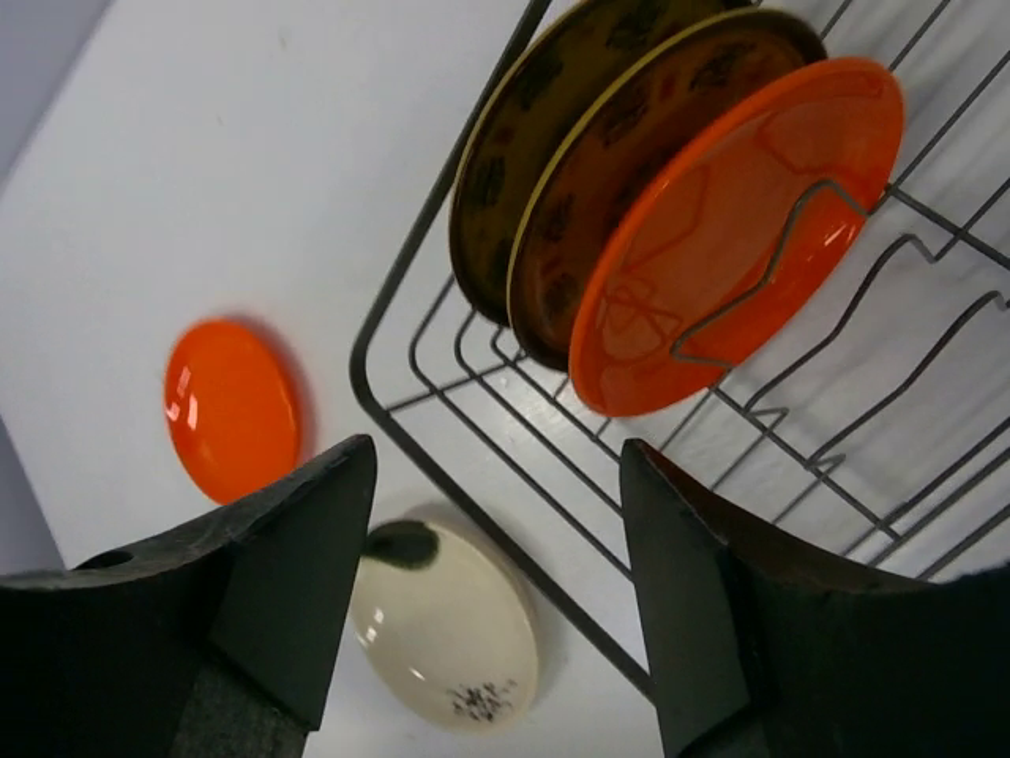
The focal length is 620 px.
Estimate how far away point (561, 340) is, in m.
0.243
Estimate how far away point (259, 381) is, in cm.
46.4
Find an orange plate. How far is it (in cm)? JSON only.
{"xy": [849, 125], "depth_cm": 20.4}
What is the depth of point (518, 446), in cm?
37.2
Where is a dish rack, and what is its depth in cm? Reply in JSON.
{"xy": [860, 433], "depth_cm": 28.3}
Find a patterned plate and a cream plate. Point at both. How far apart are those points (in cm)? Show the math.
Patterned plate: at (737, 51), depth ≈ 20.2 cm
Cream plate: at (444, 630), depth ≈ 41.5 cm
Offset in the image plane ≈ 30.4 cm
Depth offset = 41.5 − 20.2 = 21.3 cm
Straight-line distance = √(offset in the image plane² + depth offset²) = √(30.4² + 21.3²) = 37.1 cm
